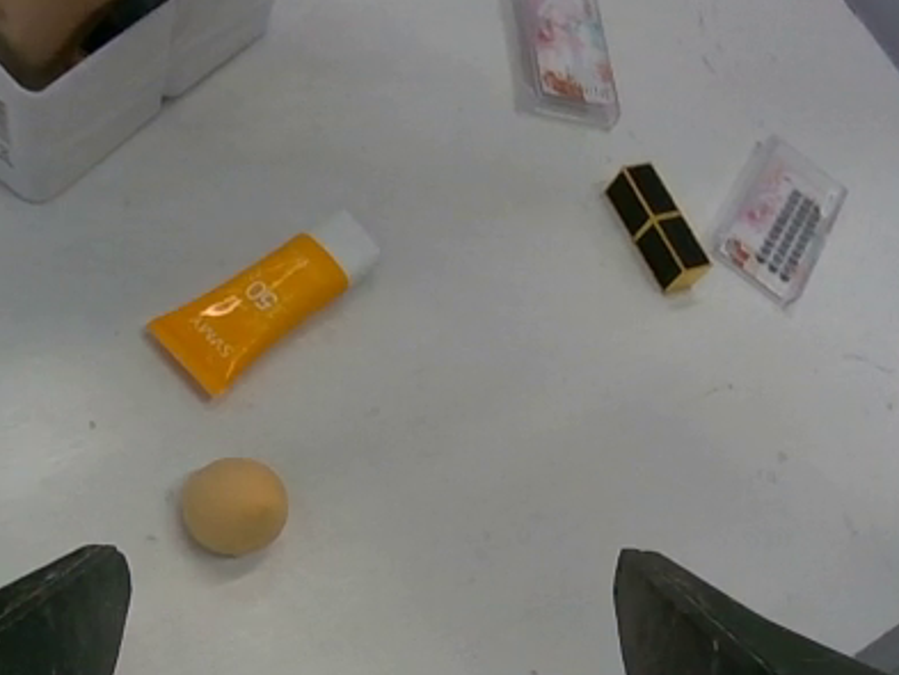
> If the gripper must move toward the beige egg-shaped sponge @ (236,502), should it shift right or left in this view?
left
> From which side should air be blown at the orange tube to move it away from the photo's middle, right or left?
right
